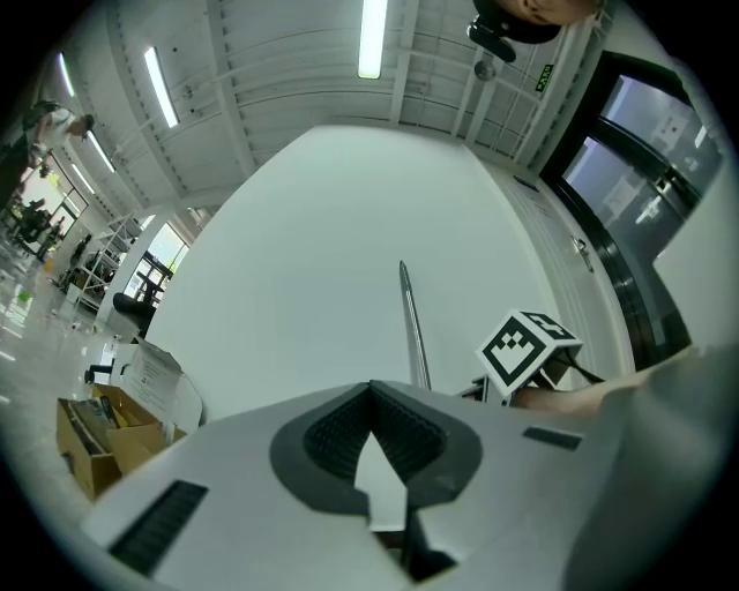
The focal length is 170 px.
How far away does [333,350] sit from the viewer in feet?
1.232

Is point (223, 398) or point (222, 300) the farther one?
point (222, 300)

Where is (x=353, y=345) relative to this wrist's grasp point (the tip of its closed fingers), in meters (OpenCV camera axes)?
(-0.044, 0.064, 0.274)

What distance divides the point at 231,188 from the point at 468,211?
3744mm

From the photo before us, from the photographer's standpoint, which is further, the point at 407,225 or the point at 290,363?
the point at 407,225

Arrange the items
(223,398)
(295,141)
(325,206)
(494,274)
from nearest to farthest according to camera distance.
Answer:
(223,398), (494,274), (325,206), (295,141)

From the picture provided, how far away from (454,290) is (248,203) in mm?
875

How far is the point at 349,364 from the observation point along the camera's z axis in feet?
1.193

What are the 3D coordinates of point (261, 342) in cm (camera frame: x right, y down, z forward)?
(-25.9, 11.5, 37.0)

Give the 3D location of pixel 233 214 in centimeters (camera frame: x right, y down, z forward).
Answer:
(-57.3, -33.9, 58.7)

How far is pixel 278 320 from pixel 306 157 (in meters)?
1.013

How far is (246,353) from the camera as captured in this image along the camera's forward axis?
1.161ft

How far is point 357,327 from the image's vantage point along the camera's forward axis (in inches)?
15.92

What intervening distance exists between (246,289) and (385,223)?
1.606ft

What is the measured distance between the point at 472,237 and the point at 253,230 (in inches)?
32.24

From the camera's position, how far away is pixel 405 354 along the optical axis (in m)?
0.381

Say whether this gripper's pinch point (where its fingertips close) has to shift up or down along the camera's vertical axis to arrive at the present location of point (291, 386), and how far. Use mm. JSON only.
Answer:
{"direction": "down", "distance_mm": 146}

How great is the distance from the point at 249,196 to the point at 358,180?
1.678 ft

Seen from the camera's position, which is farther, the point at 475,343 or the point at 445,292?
the point at 445,292

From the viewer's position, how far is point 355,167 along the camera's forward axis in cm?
79.7

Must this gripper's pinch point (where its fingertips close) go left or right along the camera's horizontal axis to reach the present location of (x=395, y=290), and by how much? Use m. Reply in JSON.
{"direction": "right", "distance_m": 0.061}

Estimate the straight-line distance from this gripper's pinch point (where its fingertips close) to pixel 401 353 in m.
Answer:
0.291

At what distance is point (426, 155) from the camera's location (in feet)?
3.270

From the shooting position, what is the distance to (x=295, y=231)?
1.775 ft

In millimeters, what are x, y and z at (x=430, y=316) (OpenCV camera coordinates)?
(154, 58, 428)

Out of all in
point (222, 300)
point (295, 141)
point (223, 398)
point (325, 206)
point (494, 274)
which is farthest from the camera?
point (295, 141)

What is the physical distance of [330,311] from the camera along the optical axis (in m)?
0.419
